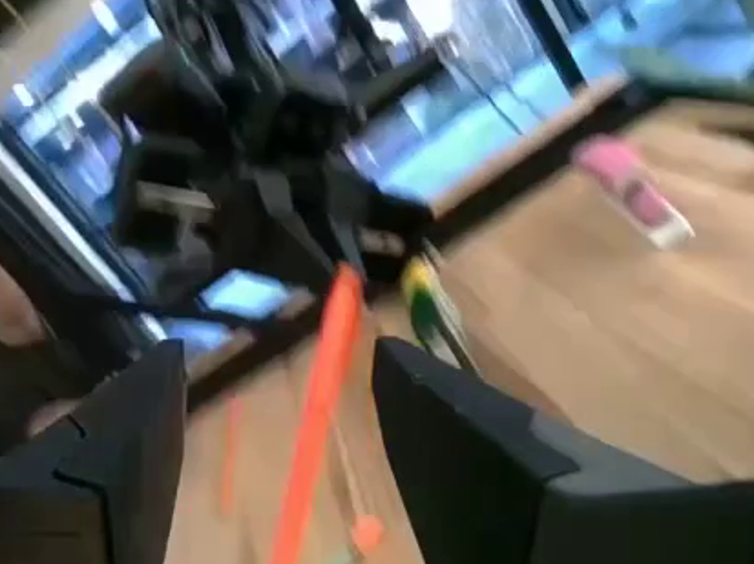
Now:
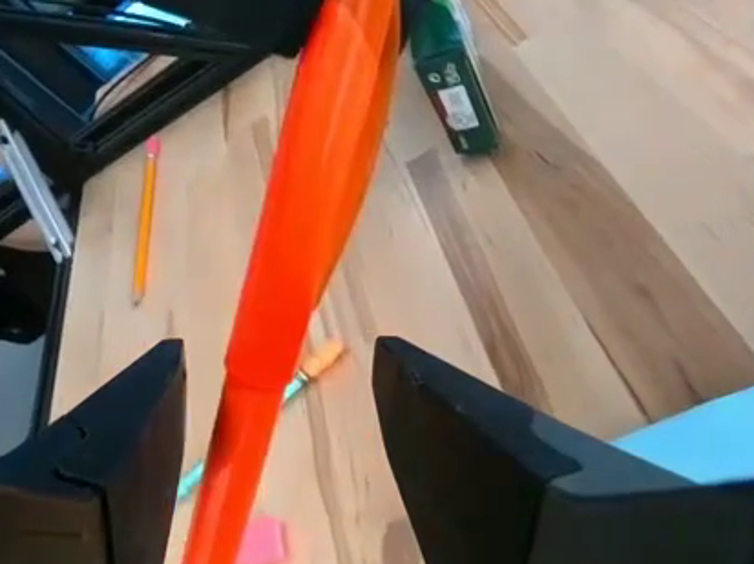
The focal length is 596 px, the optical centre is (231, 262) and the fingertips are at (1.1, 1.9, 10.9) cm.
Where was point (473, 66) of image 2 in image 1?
[453, 334]
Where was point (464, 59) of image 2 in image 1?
[446, 329]
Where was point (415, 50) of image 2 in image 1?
[413, 324]
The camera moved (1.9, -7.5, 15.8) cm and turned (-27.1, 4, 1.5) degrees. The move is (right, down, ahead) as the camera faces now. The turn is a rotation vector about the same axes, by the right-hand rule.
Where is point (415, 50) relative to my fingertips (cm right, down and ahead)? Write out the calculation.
Match in image 1: (413, 324)
Lens distortion: small
Corrected for the turn = (413, 324) rotated by (27.1, -4, -1.5) degrees = (376, 28)
Parallax in x = 376 − 415 = -39 px
Pixels from centre = 376 − 231 = 145 px
Depth = (focal length × move right − pixels from centre × move ahead) / parallax = (596 × 1.9 − 145 × 15.8) / (-39) = (1132.4 − 2291) / (-39) = -1158.6 / (-39) = 29.7 cm
Right of the camera = (x − centre x) × depth / focal length = (415 − 231) × 29.7 / 596 = 9.2 cm
Down from the camera = (y − centre y) × depth / focal length = (50 − 262) × 29.7 / 596 = -10.6 cm
From the fingertips = (right, down, depth) − fingertips = (9.2, -10.6, 29.7) − (1.1, 1.9, 10.9) = (8.1, -12.5, 18.8) cm
Between the fingers? no
